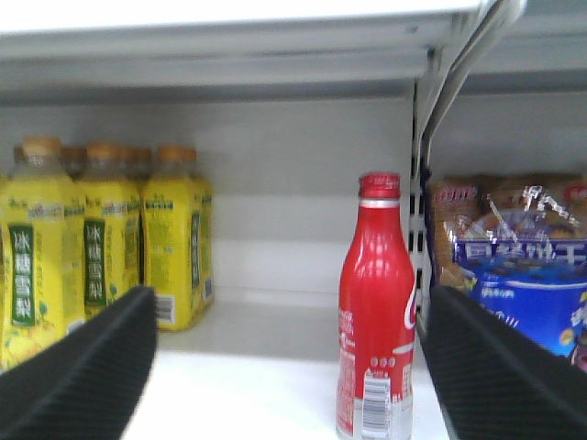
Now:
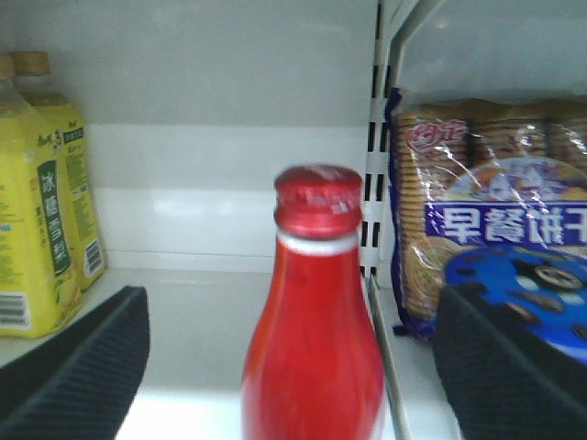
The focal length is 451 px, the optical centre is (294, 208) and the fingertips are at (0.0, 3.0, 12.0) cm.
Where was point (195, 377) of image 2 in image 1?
[289, 353]
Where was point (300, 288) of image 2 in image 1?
[370, 225]
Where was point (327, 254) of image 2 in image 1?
[383, 207]
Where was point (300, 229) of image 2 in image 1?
[370, 196]
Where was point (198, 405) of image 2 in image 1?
[293, 365]
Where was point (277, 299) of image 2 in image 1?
[359, 233]
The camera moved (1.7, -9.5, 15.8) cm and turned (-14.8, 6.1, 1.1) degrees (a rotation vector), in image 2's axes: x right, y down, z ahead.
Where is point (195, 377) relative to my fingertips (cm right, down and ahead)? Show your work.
In image 1: (289, 353)
Lens distortion: small
With the camera's turn undone = (289, 353) rotated by (14.8, -6.1, -1.1) degrees = (243, 233)
Parallax in y = 233 - 377 = -144 px
Pixels from centre = 233 - 208 = 25 px
Depth = (focal length * move down - pixels from centre * move ahead) / parallax = (451 * (-9.5) - 25 * 15.8) / (-144) = (-4284.5 - 395) / (-144) = -4679.5 / (-144) = 32.5 cm
Right of the camera ≈ -7.0 cm
Down from the camera ≈ 12.0 cm
Offset = (right, down, depth) - fingertips = (-7.0, 12.0, 32.5) - (0.0, 3.0, 12.0) = (-7.0, 9.0, 20.5) cm
If I closed now, would that point be between the fingertips? no
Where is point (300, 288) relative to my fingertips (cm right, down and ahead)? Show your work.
In image 1: (370, 225)
Lens distortion: small
With the camera's turn undone = (370, 225) rotated by (14.8, -6.1, -1.1) degrees = (321, 106)
Parallax in y = 106 - 288 = -182 px
Pixels from centre = 106 - 208 = -102 px
Depth = (focal length * move down - pixels from centre * move ahead) / parallax = (451 * (-9.5) - (-102) * 15.8) / (-182) = (-4284.5 - (-1611.6)) / (-182) = -2672.9 / (-182) = 14.7 cm
Right of the camera = (x - centre x) * depth / focal length = (300 - 294) * 14.7 / 451 = 0.2 cm
Down from the camera = (y - centre y) * depth / focal length = (288 - 208) * 14.7 / 451 = 2.6 cm
Offset = (right, down, depth) - fingertips = (0.2, 2.6, 14.7) - (0.0, 3.0, 12.0) = (0.2, -0.4, 2.7) cm
If I closed now, would that point be between the fingertips? no
